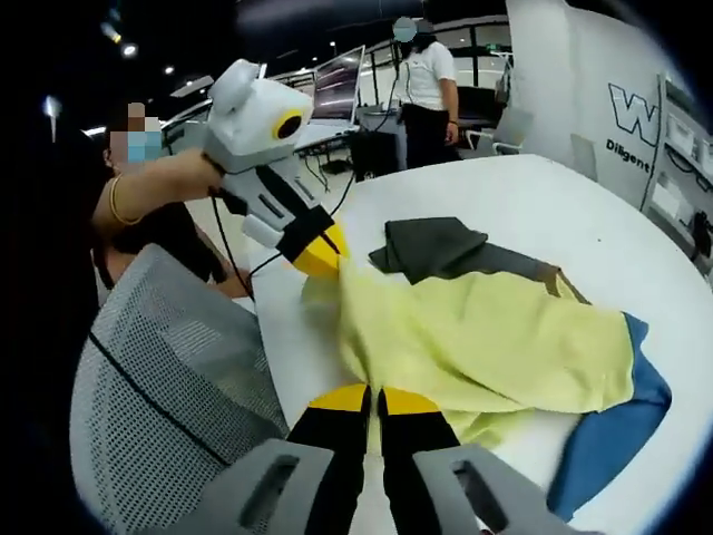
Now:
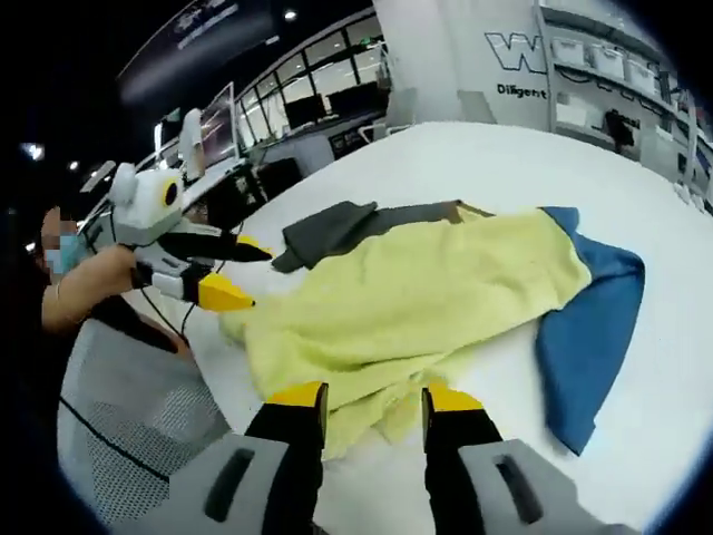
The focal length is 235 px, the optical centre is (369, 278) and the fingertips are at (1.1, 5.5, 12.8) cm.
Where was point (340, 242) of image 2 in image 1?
[447, 265]
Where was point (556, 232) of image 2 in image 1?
[626, 343]
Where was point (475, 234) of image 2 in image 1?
[567, 316]
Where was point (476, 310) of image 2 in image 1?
[543, 388]
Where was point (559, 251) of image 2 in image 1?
[621, 362]
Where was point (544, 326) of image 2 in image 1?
[582, 421]
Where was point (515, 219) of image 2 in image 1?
[602, 316]
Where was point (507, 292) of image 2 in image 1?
[571, 382]
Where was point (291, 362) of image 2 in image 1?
[387, 372]
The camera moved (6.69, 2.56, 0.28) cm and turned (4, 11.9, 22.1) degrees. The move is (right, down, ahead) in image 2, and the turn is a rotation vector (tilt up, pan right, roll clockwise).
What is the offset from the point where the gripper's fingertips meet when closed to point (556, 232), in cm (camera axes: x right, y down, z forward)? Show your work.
In image 1: (626, 343)
Lens distortion: too large to triangulate
Depth by eye ≈ 18.7 cm
Right of the camera ≈ 19.7 cm
Down from the camera ≈ -4.9 cm
Offset = (right, down, depth) - fingertips = (19.7, -4.9, 18.7) - (1.1, 5.5, 12.8) = (18.6, -10.4, 5.9) cm
Between the fingers? no
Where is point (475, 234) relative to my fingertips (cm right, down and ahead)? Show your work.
In image 1: (567, 316)
Lens distortion: too large to triangulate
Depth by eye ≈ 23.9 cm
Right of the camera ≈ 11.7 cm
Down from the camera ≈ -4.9 cm
Offset = (right, down, depth) - fingertips = (11.7, -4.9, 23.9) - (1.1, 5.5, 12.8) = (10.6, -10.4, 11.1) cm
Between the fingers? no
